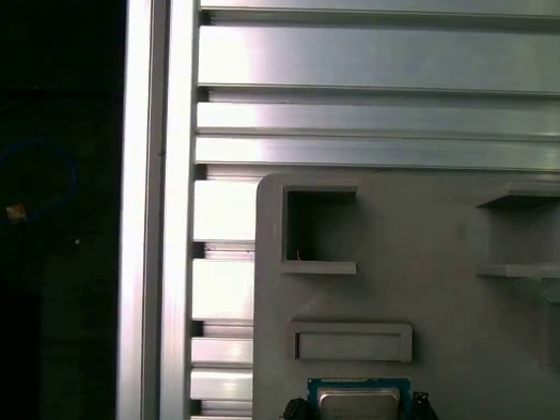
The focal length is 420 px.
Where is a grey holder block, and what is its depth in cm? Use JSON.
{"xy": [534, 220], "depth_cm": 20.1}
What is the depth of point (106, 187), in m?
1.069
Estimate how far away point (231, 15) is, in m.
0.219
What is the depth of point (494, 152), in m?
0.217
